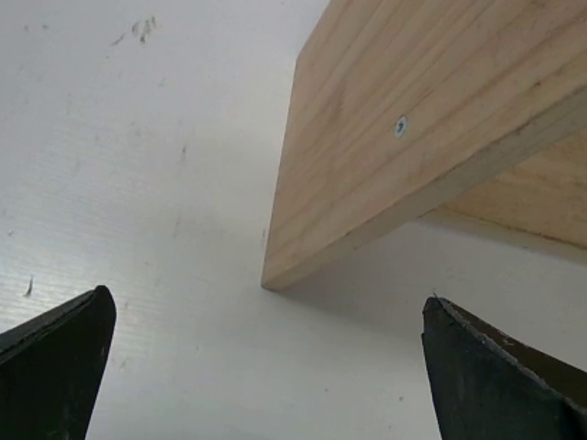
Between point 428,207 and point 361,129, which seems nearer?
point 428,207

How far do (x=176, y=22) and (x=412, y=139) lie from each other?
0.295 metres

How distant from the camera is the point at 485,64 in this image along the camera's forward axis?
181 mm

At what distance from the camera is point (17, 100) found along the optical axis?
39.2cm

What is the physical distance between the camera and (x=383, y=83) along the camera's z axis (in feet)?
0.874

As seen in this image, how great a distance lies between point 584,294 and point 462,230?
334 millimetres

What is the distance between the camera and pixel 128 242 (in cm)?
39.0

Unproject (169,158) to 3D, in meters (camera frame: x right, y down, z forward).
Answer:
(-0.092, -0.046, 0.415)

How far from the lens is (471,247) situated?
476mm

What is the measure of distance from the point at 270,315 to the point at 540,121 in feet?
0.939

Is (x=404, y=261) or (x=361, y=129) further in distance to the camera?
(x=404, y=261)

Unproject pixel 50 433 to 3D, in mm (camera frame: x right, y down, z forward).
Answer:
(-49, 43, 110)

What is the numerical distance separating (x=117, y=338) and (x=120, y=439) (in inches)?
2.57

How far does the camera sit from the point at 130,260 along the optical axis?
387 mm

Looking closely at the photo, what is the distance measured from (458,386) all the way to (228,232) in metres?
0.309

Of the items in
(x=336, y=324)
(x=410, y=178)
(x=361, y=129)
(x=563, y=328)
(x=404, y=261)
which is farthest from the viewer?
(x=563, y=328)

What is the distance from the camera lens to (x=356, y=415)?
1.334ft

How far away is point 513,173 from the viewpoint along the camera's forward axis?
0.236 m

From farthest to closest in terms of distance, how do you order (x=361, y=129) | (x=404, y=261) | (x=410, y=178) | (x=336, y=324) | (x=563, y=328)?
(x=563, y=328) → (x=404, y=261) → (x=336, y=324) → (x=361, y=129) → (x=410, y=178)

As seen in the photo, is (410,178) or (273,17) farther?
(273,17)

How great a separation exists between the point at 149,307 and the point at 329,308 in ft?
0.435

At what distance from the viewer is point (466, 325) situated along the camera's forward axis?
0.387 feet

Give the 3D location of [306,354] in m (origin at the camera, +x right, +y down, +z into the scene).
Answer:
(0.009, 0.099, 0.408)
